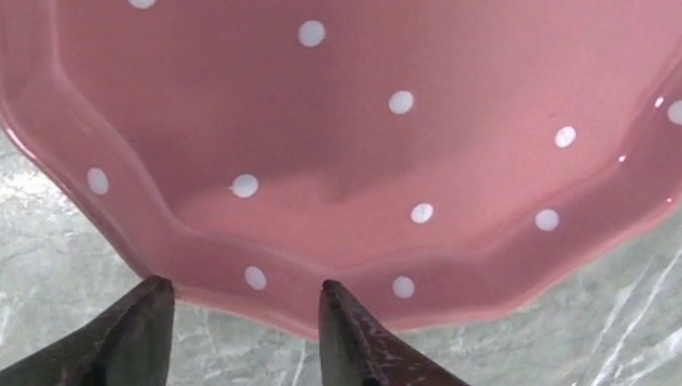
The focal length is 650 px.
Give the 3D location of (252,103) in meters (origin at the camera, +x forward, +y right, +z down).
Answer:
(0.155, -0.022, -0.021)

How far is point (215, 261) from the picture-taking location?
161 mm

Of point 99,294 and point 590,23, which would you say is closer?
point 590,23

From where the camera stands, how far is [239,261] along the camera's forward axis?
16.5cm

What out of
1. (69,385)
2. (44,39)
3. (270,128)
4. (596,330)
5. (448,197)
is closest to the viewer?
(69,385)

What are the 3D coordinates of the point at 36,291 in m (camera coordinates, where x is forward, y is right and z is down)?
(0.192, -0.095, 0.031)

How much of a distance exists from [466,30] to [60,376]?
123 millimetres

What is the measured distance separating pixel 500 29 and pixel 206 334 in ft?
0.441

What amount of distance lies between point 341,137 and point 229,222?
1.42 inches

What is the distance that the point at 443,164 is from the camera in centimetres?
17.7

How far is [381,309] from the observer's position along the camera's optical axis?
0.178m

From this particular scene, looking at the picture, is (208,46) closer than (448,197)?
Yes

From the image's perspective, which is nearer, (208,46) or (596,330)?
(208,46)

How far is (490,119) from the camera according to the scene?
175 millimetres

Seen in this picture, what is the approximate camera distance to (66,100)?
0.454ft

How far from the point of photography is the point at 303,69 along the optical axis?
155 millimetres

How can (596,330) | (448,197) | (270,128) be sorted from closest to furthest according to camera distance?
(270,128)
(448,197)
(596,330)

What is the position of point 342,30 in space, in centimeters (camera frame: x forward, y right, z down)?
(15.4, 0.0, -3.8)

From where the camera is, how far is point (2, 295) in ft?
0.621

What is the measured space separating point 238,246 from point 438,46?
7.1 cm

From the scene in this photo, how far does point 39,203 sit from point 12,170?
0.041 feet

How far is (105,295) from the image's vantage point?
0.199 metres

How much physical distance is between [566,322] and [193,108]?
0.591 feet
